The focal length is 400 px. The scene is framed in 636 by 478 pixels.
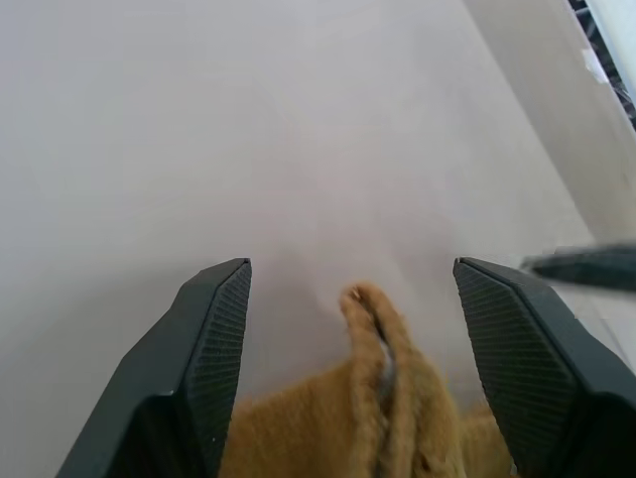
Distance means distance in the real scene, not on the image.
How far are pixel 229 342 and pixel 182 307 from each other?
0.50 inches

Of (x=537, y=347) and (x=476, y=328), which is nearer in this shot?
(x=537, y=347)

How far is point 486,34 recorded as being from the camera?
10.77 inches

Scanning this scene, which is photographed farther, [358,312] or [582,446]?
[358,312]

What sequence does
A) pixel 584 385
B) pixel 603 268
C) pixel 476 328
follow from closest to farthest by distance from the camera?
1. pixel 584 385
2. pixel 476 328
3. pixel 603 268

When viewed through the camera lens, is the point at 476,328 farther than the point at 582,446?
Yes

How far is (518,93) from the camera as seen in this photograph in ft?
0.915

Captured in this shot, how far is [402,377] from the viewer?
0.303 ft

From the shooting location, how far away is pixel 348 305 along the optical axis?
0.341ft

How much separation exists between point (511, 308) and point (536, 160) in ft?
0.747

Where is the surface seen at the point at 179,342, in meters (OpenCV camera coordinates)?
(-0.022, 0.017, 0.064)

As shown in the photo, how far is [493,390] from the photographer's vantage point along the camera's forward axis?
0.264 ft

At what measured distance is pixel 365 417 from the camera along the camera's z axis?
88 millimetres

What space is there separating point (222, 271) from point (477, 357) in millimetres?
60

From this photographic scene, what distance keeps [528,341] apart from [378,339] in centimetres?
3.7

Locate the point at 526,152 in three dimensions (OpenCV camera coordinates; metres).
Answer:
(0.135, -0.056, 0.257)

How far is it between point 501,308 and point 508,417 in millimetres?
20

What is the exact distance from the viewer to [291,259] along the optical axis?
0.124 m

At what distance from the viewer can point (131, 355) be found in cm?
6.2

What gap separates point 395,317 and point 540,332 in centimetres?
4.2

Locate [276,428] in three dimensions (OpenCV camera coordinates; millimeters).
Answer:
(-10, 46, 95)

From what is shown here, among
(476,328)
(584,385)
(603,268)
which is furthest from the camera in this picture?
(603,268)

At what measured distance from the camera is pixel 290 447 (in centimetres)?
9.5
